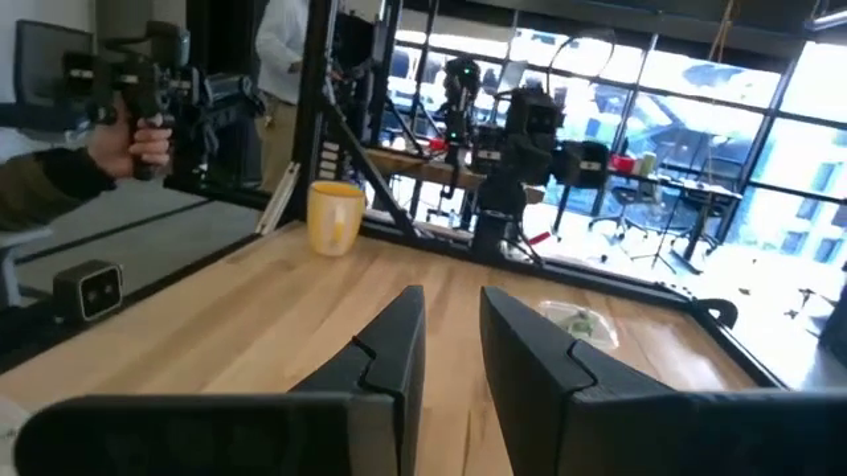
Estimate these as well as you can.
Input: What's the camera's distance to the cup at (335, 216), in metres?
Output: approx. 0.640 metres
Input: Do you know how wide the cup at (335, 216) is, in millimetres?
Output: approx. 82 millimetres
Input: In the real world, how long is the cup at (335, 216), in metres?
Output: approx. 0.118 metres
